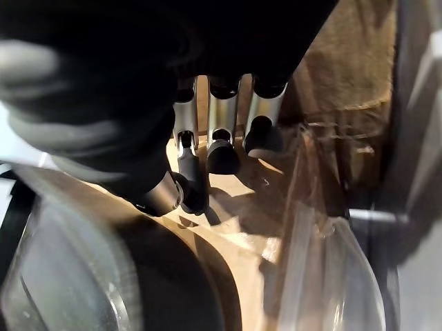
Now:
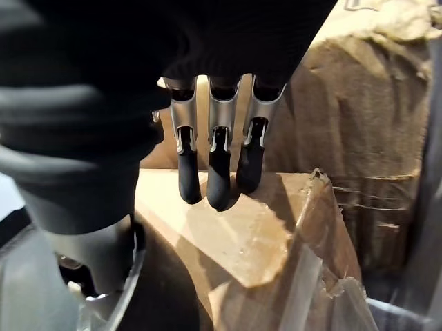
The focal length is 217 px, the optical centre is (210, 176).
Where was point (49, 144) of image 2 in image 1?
on the gripper
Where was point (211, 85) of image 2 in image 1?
on the gripper
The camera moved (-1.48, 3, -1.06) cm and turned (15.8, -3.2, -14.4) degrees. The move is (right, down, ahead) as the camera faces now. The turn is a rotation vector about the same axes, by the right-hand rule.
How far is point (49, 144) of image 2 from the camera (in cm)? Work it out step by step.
In image 1: it moves with the camera, so can't triangulate
Depth ≈ 4.9 cm
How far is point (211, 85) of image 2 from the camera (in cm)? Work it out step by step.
In image 1: it moves with the camera, so can't triangulate
Depth ≈ 11.2 cm
